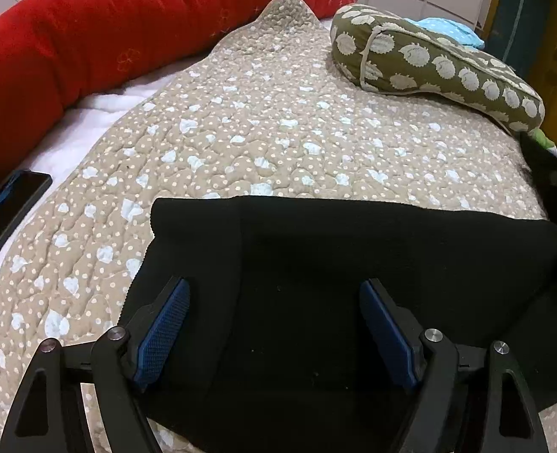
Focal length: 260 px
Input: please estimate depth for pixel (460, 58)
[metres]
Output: Around 0.255 metres.
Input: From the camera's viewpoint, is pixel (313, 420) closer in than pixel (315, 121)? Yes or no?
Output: Yes.
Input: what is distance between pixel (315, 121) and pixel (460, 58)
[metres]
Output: Around 0.269 metres.
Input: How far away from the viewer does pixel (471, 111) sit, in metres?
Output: Around 0.320 metres.
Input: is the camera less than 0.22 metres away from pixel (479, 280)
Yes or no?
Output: Yes.
